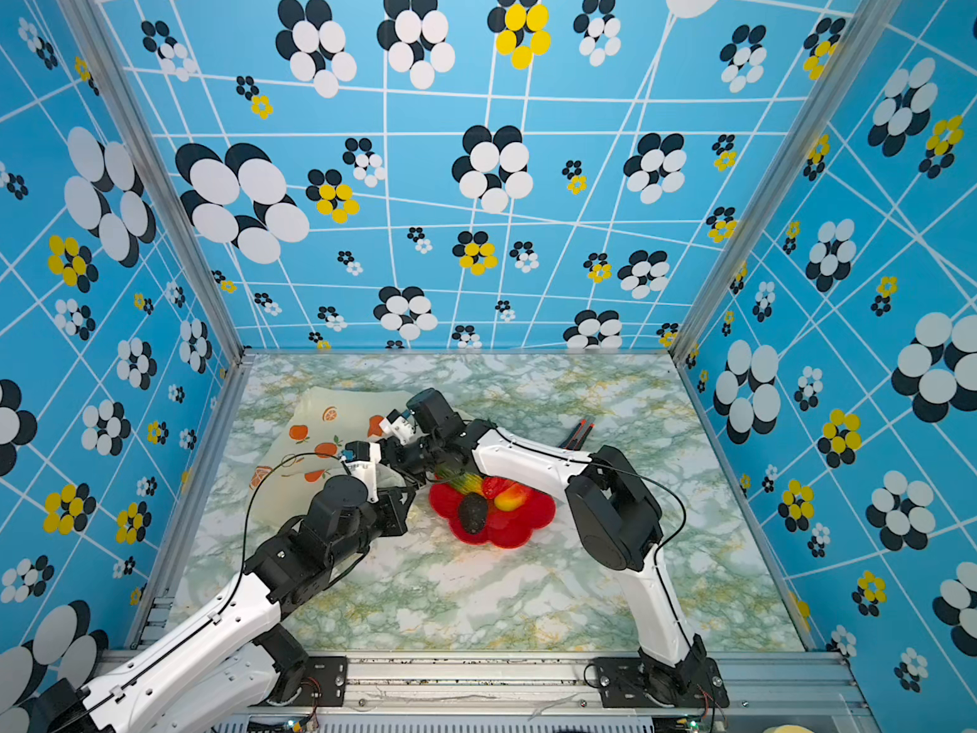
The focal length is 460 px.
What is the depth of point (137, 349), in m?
0.875
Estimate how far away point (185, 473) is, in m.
1.044
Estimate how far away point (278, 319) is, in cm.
118.7
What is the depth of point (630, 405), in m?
1.120
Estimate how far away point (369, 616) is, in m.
0.824
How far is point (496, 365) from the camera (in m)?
1.209
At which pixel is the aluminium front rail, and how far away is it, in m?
(349, 690), 0.757 m
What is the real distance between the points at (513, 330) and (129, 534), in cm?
96.0
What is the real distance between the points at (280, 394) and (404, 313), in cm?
37.2
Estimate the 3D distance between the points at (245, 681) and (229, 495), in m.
0.449
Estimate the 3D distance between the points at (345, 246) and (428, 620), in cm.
78.8
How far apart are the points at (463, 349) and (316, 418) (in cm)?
46.6
